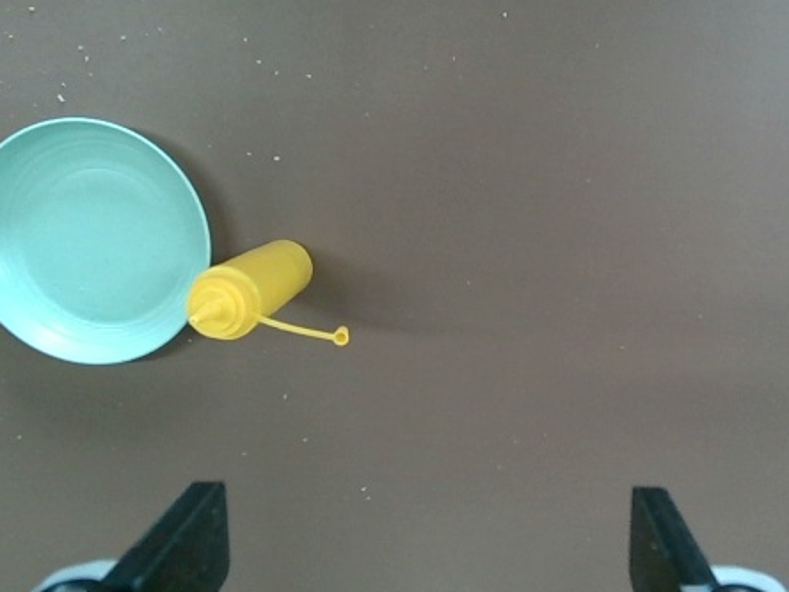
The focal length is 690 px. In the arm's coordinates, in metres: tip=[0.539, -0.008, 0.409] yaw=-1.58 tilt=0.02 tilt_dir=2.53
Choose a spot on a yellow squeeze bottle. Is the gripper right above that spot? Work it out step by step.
Yellow squeeze bottle: at (237, 294)
Going straight down, the gripper lands at: (467, 260)
Offset right in the picture ≈ -0.139 m
Offset up in the picture ≈ 0.003 m
Picture right, in the arm's axes = (cos(yaw), sin(yaw)) = (cos(-1.58), sin(-1.58)) = (-0.009, -1.000)
Picture up, in the arm's axes = (-sin(yaw), cos(yaw)) = (1.000, -0.009)
Move = offset right * picture right + offset up * picture up = -0.139 * (-0.009, -1.000) + 0.003 * (1.000, -0.009) = (0.004, 0.139) m
Goal = tip + move = (0.539, -0.008) + (0.004, 0.139) = (0.543, 0.131) m
Length of the move = sqrt(0.004^2 + 0.139^2) = 0.139 m
Lined up (within 0.02 m)? 0.139 >= 0.02, so no
